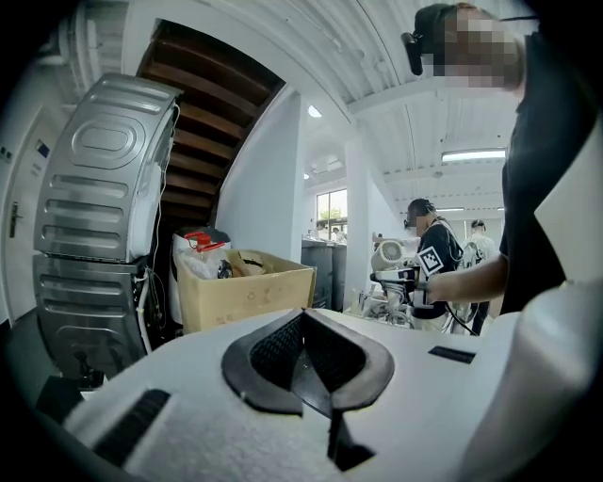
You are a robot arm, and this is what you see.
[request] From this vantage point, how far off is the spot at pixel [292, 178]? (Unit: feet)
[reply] about 3.1 feet
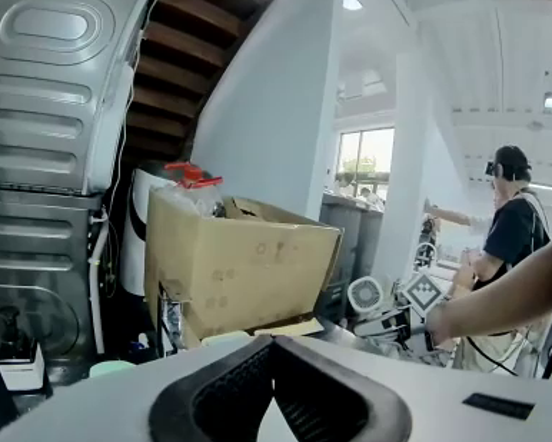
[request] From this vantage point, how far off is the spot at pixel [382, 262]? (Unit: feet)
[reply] about 4.8 feet
